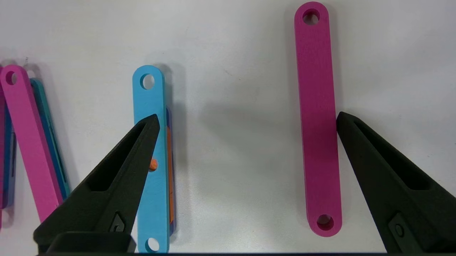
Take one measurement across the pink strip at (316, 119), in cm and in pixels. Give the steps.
Actual size ≈ 1.8 cm
Edge pixels: (301, 120), (336, 118)
Size in the image = √((336 - 301)² + (120 - 118)²) = 35 px
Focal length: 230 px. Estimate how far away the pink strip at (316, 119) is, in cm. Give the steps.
Distance = focal length · actual size / size in the image = 230 · 1.8 / 35 = 11.8 cm
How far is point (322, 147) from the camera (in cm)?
12.4
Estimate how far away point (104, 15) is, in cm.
15.5
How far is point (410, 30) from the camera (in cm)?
12.0
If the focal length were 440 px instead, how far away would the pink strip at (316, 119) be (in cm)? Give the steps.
Distance = focal length · actual size / size in the image = 440 · 1.8 / 35 = 22.6 cm
